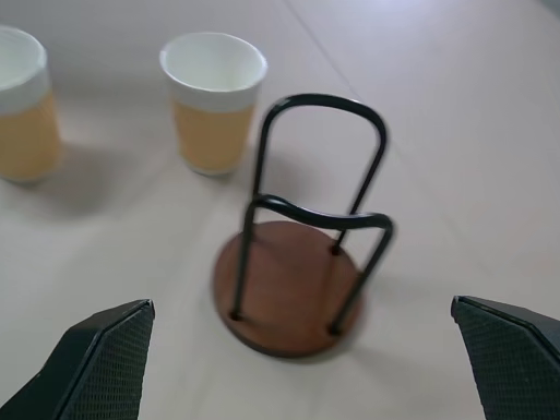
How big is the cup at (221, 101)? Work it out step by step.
Actual span ≈ 9.9 cm
Edges: (207, 33), (236, 166)
Span in pixels = √((236 - 207)² + (166 - 33)²) = 136 px
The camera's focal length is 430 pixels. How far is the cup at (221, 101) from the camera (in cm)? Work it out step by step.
Depth = focal length × actual span / span in pixels = 430 × 9.9 / 136 = 31.3 cm
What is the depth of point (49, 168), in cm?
32.1
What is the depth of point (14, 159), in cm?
29.9
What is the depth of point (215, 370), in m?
0.259
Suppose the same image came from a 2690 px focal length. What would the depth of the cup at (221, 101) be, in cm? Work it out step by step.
Depth = focal length × actual span / span in pixels = 2690 × 9.9 / 136 = 195.8 cm
